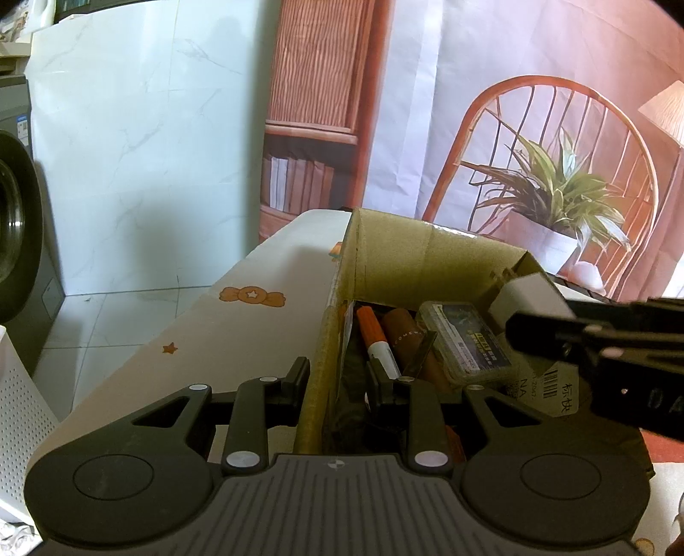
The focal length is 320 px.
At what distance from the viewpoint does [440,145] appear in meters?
0.483

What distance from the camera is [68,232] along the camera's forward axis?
86.5cm

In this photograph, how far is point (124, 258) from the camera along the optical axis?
1023 mm

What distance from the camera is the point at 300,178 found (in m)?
0.596

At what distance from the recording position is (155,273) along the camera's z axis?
1.107 meters

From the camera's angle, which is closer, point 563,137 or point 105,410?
point 105,410

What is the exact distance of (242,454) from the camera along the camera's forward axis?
61 mm

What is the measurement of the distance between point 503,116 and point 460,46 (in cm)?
14.6

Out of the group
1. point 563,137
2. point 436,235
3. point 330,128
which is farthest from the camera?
point 330,128

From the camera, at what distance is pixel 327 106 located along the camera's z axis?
509mm

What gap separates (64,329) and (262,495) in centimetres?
127.7

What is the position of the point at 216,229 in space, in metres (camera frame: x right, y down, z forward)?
(-0.452, -0.211, 1.113)

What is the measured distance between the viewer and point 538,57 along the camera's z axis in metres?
0.348

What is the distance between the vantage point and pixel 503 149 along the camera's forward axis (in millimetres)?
436

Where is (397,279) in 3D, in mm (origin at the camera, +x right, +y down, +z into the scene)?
(52, -5, 277)

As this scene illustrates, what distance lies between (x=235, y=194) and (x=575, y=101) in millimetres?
1036

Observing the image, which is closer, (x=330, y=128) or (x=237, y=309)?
(x=237, y=309)

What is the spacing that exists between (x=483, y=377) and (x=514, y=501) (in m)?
0.170

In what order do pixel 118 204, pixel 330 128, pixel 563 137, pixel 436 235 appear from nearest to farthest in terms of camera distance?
pixel 436 235 < pixel 563 137 < pixel 330 128 < pixel 118 204

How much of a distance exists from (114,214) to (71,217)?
0.631ft

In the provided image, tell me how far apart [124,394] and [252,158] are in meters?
0.990

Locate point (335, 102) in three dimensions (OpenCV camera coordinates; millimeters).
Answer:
(-6, -324, 500)
